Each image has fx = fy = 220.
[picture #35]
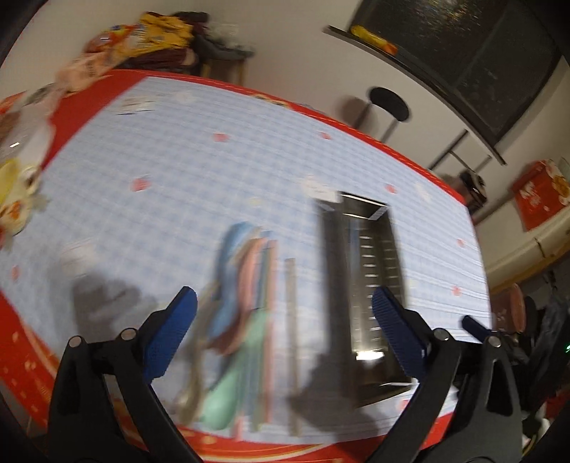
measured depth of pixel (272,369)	20.5 centimeters
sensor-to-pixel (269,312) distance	23.3 centimeters
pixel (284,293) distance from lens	25.5 centimeters
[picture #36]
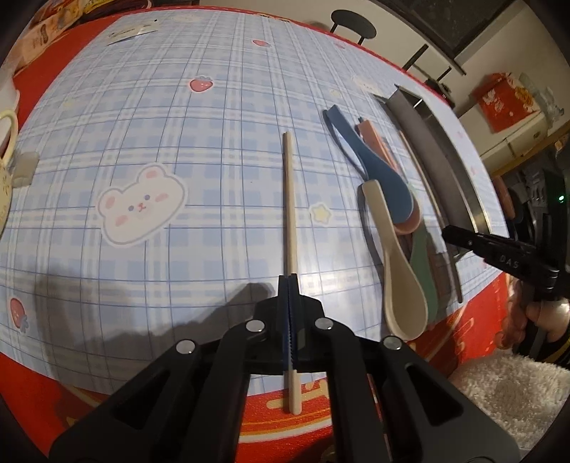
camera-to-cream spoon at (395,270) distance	16.7 centimeters
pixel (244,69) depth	20.8 centimeters
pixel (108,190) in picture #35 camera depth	23.8 centimeters
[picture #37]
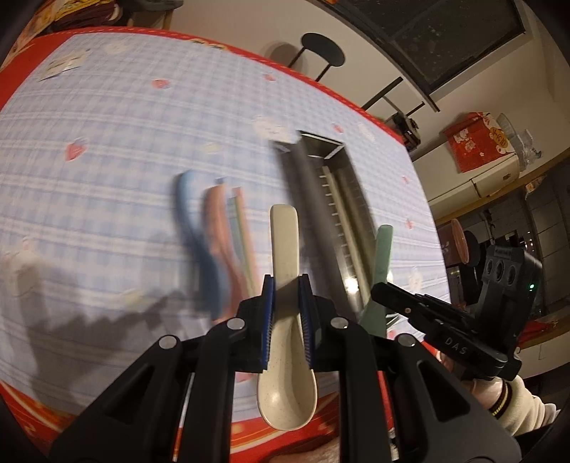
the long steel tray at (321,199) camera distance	25.8 centimeters
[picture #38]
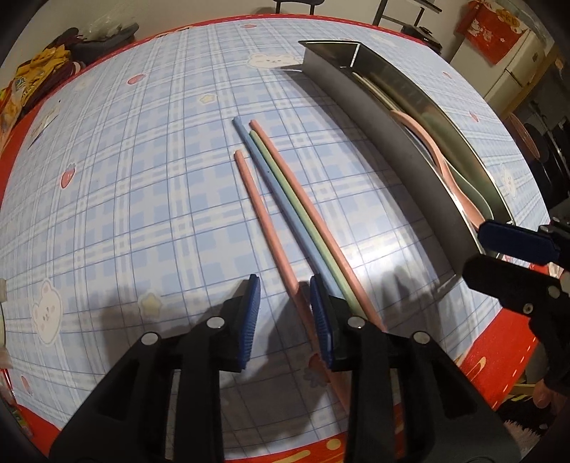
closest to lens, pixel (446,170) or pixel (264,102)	Pixel (446,170)
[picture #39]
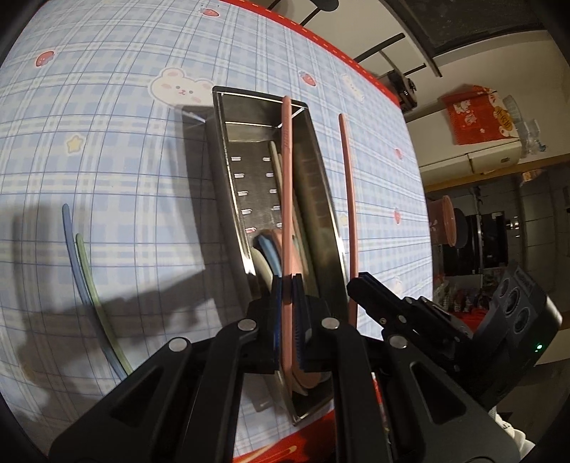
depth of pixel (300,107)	18.5 centimeters
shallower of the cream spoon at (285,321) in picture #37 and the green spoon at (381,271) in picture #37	The cream spoon
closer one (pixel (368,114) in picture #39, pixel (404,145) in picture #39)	Pixel (368,114) in picture #39
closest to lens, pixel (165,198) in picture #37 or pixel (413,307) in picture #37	Pixel (413,307) in picture #37
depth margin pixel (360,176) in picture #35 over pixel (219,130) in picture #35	5.8 centimeters
